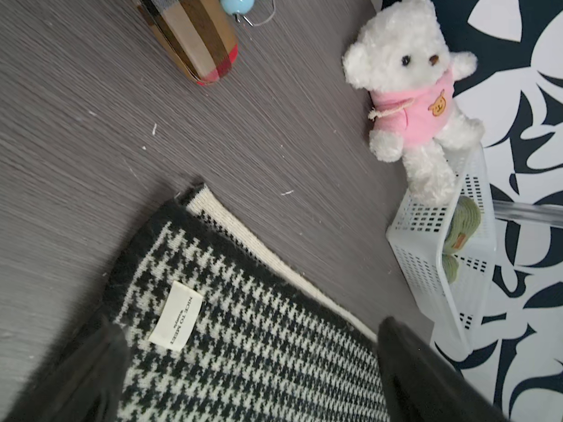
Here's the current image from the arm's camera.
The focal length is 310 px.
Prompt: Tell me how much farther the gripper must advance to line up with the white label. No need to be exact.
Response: 136 mm or so.

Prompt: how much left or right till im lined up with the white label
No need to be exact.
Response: Maybe 64 mm to the left.

